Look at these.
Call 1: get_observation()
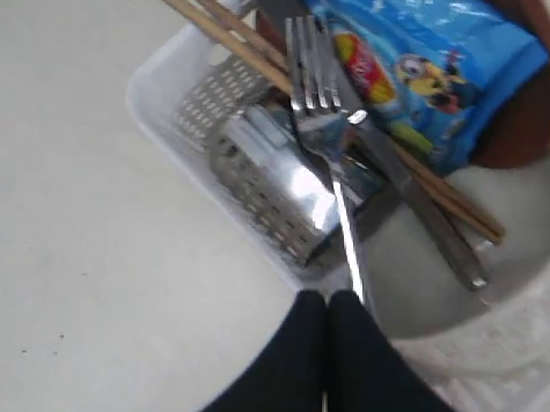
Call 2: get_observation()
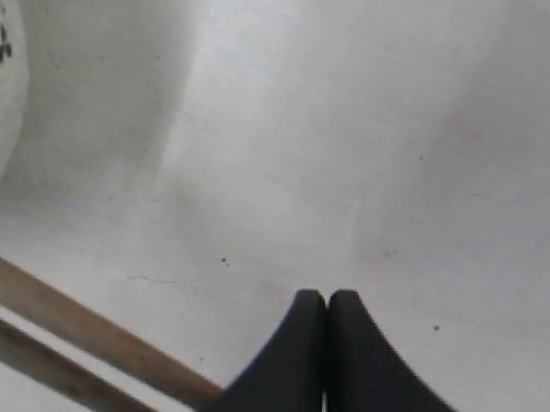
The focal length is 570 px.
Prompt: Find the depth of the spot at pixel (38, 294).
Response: 0.096m

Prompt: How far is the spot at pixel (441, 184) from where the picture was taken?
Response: 0.140m

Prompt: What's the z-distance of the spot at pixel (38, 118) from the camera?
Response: 0.149m

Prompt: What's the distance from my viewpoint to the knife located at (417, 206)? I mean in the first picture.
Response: 0.286m

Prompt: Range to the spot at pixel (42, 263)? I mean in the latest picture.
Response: 0.166m

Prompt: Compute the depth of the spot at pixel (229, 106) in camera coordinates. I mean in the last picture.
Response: 0.140m

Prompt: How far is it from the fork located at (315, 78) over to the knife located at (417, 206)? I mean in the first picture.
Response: 0.083m

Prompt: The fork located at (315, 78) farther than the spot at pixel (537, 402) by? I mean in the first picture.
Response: 0.041m

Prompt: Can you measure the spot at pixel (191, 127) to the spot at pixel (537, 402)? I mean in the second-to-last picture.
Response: 0.210m

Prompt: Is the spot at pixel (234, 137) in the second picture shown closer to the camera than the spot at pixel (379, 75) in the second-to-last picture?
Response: yes

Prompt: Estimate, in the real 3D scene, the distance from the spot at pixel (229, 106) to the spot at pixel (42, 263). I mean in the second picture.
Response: 0.072m

